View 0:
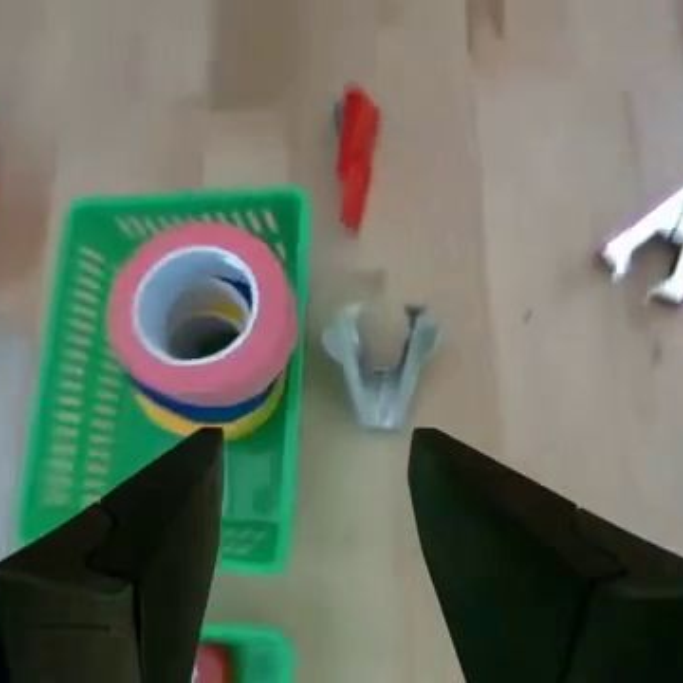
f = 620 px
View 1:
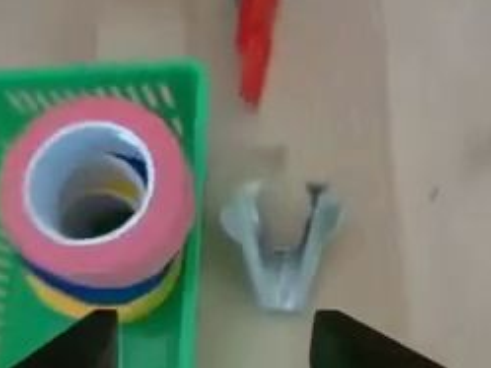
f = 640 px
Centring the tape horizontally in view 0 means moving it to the right.
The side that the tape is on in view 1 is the left.
